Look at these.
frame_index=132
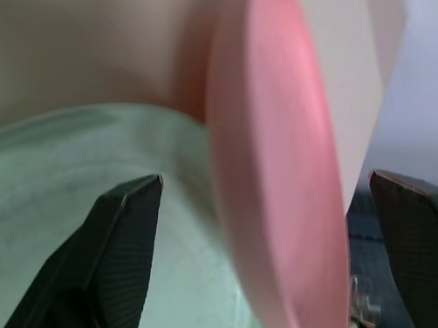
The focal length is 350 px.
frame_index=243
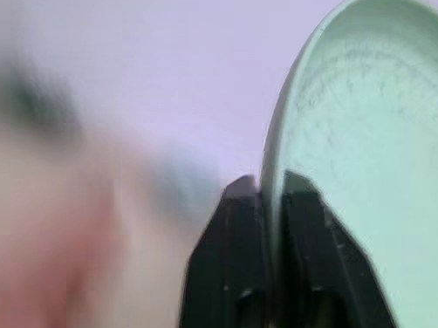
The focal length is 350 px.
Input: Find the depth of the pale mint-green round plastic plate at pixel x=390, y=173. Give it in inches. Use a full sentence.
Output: The depth of the pale mint-green round plastic plate at pixel x=390, y=173 is 5.6 in.
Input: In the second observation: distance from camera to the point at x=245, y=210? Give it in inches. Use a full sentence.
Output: Relative to the camera, the point at x=245, y=210 sits at a depth of 2.9 in.
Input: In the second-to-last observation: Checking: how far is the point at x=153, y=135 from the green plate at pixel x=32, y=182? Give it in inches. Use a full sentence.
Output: Between the point at x=153, y=135 and the green plate at pixel x=32, y=182, the distance is 2.0 in.
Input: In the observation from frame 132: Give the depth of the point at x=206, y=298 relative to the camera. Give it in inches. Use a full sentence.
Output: In camera coordinates, the point at x=206, y=298 has a depth of 7.3 in.
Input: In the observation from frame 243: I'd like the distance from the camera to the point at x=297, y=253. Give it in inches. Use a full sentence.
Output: The point at x=297, y=253 has a depth from the camera of 2.6 in.
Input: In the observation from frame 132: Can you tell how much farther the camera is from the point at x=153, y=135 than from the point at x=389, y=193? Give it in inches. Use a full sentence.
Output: Seen from the camera, the point at x=153, y=135 lies further off than the point at x=389, y=193 by about 2.1 in.
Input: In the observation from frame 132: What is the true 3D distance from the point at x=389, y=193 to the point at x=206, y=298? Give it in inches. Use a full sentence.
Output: A straight line from the point at x=389, y=193 to the point at x=206, y=298 would be 5.0 in long.
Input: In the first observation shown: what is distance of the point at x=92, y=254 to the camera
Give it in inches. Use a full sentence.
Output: The camera sees the point at x=92, y=254 at a depth of 2.5 in.
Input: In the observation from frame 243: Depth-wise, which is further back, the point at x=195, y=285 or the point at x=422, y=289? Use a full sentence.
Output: Given the point at x=195, y=285 and the point at x=422, y=289, the farther one from the lens is the point at x=422, y=289.
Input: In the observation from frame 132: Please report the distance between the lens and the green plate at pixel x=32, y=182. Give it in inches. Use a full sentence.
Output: The green plate at pixel x=32, y=182 appears at a camera distance of 4.3 in.
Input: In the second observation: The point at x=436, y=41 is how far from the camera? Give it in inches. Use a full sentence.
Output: The z-distance from the camera to the point at x=436, y=41 is 6.3 in.
